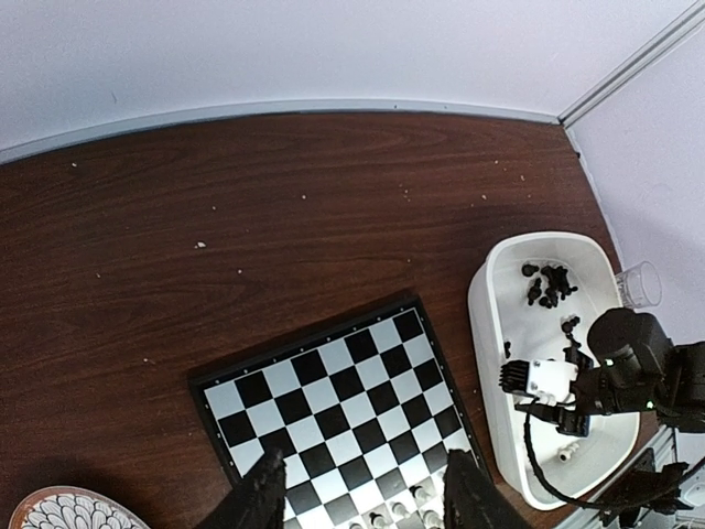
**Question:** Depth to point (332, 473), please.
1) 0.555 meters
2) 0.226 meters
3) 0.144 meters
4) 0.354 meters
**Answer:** 4)

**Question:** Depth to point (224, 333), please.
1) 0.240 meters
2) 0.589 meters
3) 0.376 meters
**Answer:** 3)

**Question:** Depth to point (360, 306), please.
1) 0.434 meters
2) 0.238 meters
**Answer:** 1)

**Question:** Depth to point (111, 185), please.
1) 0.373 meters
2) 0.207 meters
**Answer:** 1)

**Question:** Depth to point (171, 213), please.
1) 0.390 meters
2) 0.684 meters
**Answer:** 1)

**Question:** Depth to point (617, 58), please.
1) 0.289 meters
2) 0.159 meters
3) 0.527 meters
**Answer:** 3)

